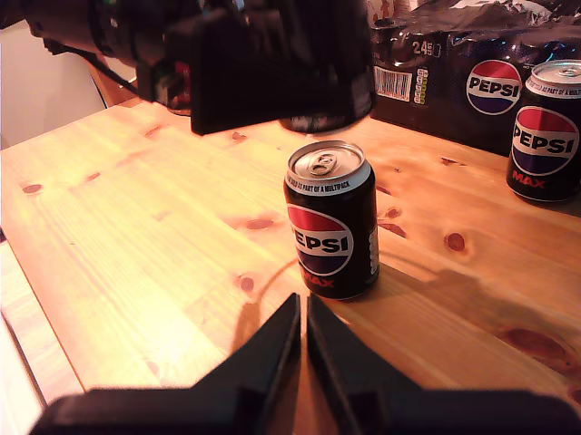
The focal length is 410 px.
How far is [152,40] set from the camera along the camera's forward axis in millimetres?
230

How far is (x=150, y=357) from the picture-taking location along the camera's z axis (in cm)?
31.3

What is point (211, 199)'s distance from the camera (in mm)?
478

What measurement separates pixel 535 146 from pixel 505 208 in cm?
6.3

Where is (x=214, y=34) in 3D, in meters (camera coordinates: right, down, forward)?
(-0.039, -0.089, 0.198)

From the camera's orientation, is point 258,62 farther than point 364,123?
No

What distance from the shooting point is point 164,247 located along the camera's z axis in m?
0.419

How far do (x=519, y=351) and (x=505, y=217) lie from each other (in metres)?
0.143

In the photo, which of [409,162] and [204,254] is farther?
[409,162]

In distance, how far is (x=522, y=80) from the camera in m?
0.404

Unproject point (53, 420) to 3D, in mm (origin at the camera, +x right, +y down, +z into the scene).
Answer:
(-31, 26, 52)

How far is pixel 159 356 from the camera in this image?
1.025 feet

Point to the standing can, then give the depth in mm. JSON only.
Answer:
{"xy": [331, 222], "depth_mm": 271}

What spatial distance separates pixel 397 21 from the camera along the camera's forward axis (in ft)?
1.703

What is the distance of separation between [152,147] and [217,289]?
13.55 inches

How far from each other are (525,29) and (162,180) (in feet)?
1.460

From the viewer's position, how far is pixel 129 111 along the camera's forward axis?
76.6 centimetres
